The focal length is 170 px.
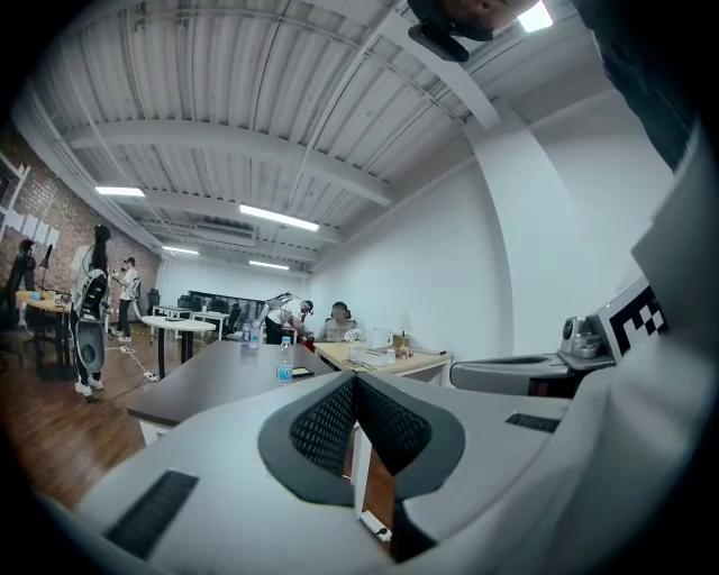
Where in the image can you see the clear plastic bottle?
(285, 361)

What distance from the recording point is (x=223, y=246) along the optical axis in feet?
14.667

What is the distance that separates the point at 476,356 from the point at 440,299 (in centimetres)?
69.4

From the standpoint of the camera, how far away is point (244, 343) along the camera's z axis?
1.236m

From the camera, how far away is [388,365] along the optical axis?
1.073m

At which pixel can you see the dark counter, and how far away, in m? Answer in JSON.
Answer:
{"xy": [214, 382], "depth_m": 0.510}

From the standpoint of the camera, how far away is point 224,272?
4663 millimetres

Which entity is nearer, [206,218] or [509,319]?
[509,319]

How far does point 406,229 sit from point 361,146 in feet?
4.179

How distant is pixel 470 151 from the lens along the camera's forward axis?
4.408 feet

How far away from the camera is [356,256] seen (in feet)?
11.130

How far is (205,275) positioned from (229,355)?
5.358m

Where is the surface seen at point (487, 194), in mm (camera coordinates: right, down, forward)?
(1312, -886, 1318)

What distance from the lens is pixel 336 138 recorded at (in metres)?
1.671

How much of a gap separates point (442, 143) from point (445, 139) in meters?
0.062

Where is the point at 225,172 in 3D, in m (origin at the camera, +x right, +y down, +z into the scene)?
(-2.070, -1.766, 1.986)

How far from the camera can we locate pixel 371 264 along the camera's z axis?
2.961 meters

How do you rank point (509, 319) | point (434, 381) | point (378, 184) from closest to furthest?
point (509, 319), point (434, 381), point (378, 184)
